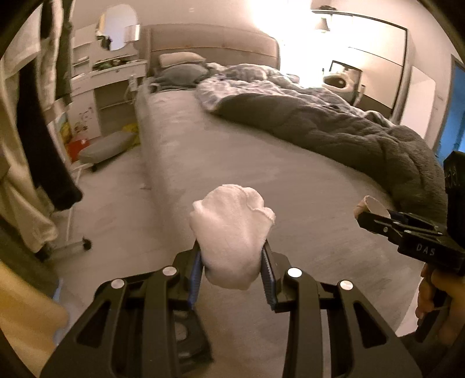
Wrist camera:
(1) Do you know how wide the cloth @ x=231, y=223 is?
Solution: 48 mm.
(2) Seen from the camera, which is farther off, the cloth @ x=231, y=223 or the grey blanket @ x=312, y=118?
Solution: The grey blanket.
